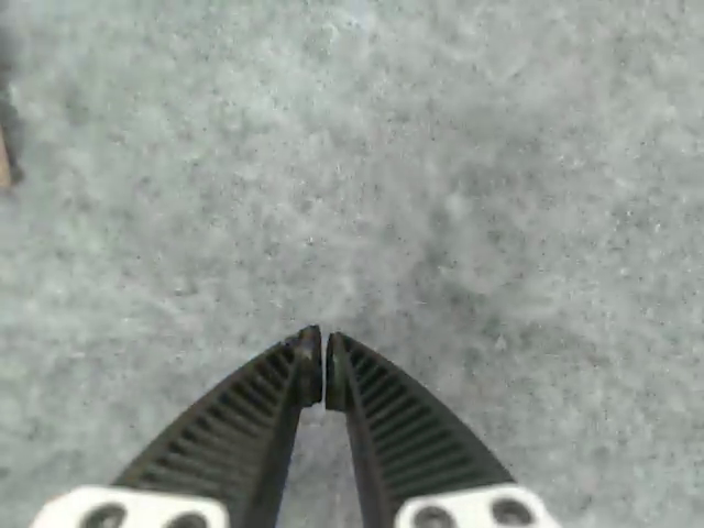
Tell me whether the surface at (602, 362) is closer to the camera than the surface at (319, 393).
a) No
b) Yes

a

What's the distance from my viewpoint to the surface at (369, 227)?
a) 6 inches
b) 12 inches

a

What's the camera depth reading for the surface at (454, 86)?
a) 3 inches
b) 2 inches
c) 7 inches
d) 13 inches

c

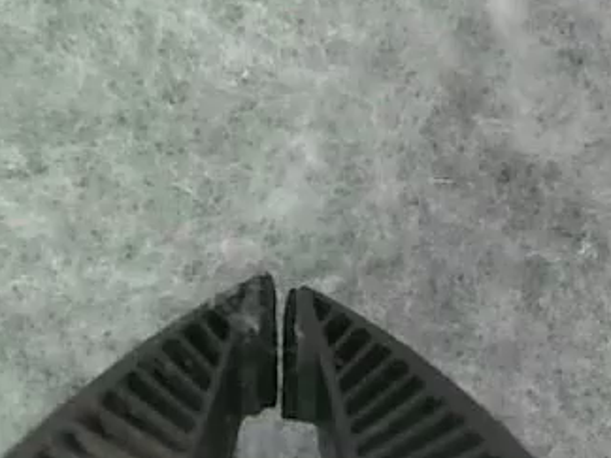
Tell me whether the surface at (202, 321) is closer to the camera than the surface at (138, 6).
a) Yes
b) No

a

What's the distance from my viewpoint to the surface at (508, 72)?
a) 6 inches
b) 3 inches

a

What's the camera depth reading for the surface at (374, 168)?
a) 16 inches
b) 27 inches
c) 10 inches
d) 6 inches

d

